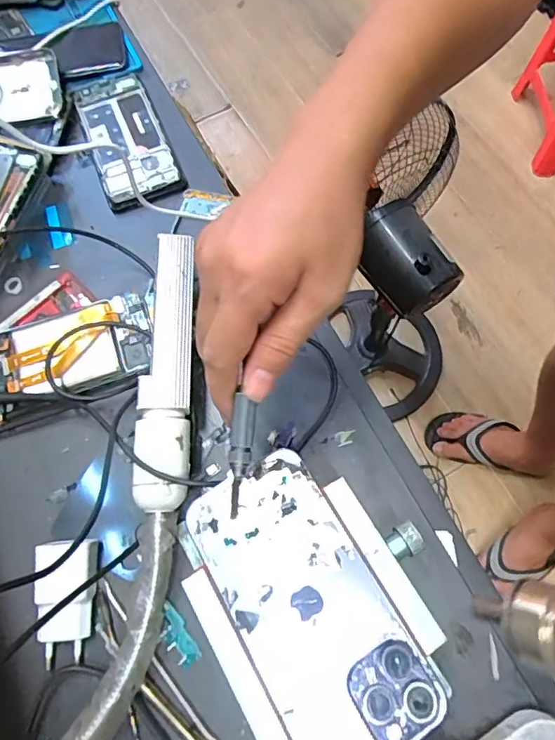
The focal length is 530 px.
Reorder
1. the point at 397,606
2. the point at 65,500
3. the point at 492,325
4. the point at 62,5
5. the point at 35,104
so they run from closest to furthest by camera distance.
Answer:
the point at 397,606 < the point at 65,500 < the point at 35,104 < the point at 62,5 < the point at 492,325

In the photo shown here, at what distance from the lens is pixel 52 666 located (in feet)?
1.170

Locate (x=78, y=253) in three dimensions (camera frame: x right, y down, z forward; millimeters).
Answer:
(-176, -104, 464)

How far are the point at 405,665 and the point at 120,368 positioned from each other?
0.274 meters

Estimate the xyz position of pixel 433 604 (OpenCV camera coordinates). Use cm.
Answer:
(10.5, 15.5, 36.3)

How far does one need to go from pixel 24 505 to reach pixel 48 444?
0.045 m

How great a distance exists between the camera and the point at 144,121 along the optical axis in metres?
0.497

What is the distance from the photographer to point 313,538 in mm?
308

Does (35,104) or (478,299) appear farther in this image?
(478,299)

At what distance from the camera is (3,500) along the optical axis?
40.2cm

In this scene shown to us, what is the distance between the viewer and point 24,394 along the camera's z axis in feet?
1.295

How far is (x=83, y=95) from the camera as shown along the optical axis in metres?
0.515

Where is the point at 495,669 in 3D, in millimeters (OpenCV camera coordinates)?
(138, 187, 344)

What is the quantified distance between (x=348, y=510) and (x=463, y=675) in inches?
5.42

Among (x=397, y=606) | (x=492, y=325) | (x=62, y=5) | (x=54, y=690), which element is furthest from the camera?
(x=492, y=325)

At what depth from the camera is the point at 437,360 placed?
3.959ft

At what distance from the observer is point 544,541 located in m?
0.963

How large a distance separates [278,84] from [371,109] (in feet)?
4.725

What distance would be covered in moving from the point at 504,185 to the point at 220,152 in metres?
0.771

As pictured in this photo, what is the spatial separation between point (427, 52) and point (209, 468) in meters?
0.309

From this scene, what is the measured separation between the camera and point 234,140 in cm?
144.4

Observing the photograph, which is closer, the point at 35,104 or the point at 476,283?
the point at 35,104
